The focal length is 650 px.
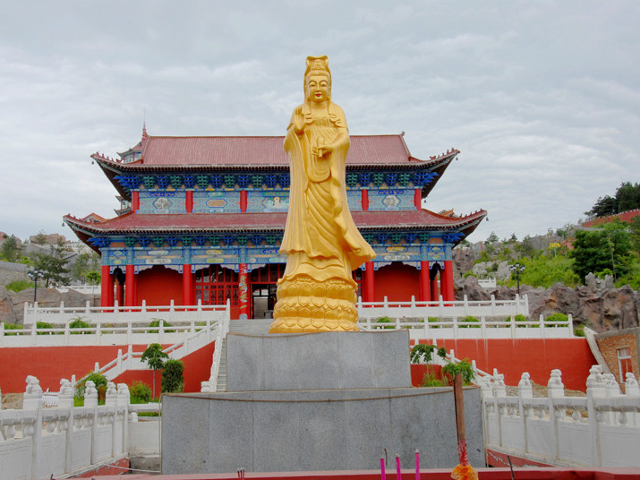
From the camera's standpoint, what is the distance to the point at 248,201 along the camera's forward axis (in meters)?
28.9

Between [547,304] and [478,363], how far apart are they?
47.7 feet

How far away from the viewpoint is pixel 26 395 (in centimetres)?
736

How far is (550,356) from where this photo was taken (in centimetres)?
1944

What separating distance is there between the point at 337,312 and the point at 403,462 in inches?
109

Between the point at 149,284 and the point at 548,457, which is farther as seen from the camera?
the point at 149,284

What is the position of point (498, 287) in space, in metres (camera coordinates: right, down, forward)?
(11.03, 2.97, 40.16)

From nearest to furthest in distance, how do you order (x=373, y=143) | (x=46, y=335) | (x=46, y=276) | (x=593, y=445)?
(x=593, y=445)
(x=46, y=335)
(x=373, y=143)
(x=46, y=276)

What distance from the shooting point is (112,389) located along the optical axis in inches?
438

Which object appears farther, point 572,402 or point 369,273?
point 369,273

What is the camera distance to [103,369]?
52.2ft

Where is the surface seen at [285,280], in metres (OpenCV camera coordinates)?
(-0.55, 0.64, 10.21)

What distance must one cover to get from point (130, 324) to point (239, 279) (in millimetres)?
9022

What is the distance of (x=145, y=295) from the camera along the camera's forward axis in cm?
2826

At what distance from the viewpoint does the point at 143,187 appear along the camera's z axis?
28893 millimetres

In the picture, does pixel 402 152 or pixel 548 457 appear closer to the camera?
pixel 548 457

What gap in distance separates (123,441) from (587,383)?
7.51 meters

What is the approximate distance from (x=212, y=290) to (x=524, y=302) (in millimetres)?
12903

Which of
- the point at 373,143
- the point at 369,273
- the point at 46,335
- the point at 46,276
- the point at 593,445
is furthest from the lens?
the point at 46,276

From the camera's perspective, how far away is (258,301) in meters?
32.1

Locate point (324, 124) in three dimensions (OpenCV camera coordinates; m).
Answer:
(0.07, -1.94, 10.88)

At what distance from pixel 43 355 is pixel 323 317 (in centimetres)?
1231

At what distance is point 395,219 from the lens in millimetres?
28103
